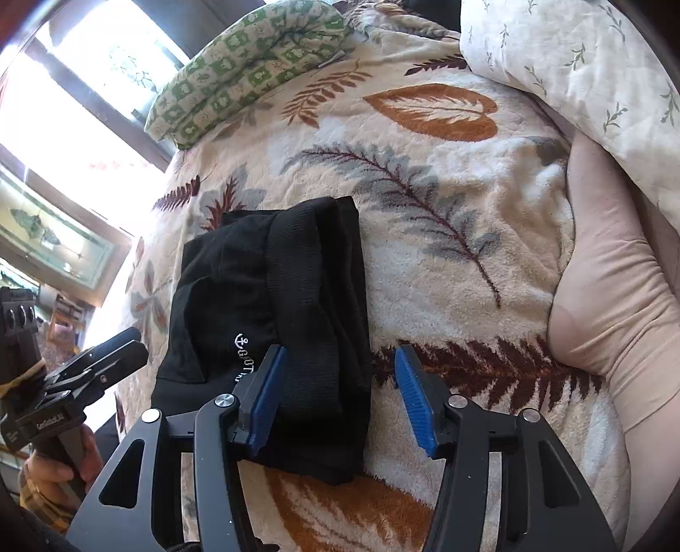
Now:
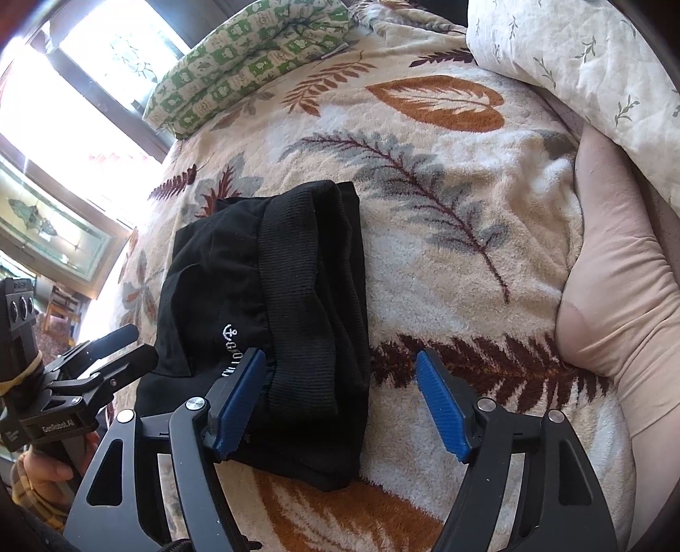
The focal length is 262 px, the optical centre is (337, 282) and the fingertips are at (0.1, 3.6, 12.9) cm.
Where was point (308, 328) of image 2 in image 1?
[313, 334]
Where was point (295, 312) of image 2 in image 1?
[301, 321]
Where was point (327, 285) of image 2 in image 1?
[329, 295]
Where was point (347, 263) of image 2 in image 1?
[348, 274]
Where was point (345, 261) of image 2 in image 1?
[346, 273]
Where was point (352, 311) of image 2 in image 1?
[352, 319]
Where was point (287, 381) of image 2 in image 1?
[294, 385]
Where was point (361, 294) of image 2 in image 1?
[362, 302]
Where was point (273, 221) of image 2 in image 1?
[278, 236]
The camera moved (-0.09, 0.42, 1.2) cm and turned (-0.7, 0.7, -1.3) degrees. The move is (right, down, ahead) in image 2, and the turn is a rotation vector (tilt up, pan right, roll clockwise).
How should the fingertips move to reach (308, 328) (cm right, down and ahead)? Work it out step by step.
In image 1: (313, 334)
Lens distortion: small
Corrected for the turn = (313, 334) rotated by (0.7, -0.7, 1.3) degrees = (309, 330)
Disparity in y = 330 - 328 = 2 px, too small to triangulate
Depth ~ 12.7 cm
Right of the camera = (x - centre x) * depth / focal length = (308 - 337) * 12.7 / 262 = -1.4 cm
Down from the camera = (y - centre y) * depth / focal length = (328 - 282) * 12.7 / 262 = 2.2 cm
From the fingertips = (right, down, depth) - fingertips = (-1.4, 2.2, 12.7) - (0.1, 3.6, 12.9) = (-1.5, -1.4, -0.2) cm
Between the fingers? maybe
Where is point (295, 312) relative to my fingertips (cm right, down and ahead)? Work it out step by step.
In image 1: (301, 321)
Lens distortion: small
Corrected for the turn = (301, 321) rotated by (0.7, -0.7, 1.3) degrees = (297, 317)
Disparity in y = 317 - 312 = 5 px, too small to triangulate
Depth ~ 12.9 cm
Right of the camera = (x - centre x) * depth / focal length = (295 - 337) * 12.9 / 262 = -2.1 cm
Down from the camera = (y - centre y) * depth / focal length = (312 - 282) * 12.9 / 262 = 1.5 cm
From the fingertips = (right, down, depth) - fingertips = (-2.1, 1.5, 12.9) - (0.1, 3.6, 12.9) = (-2.2, -2.1, 0.0) cm
Between the fingers? no
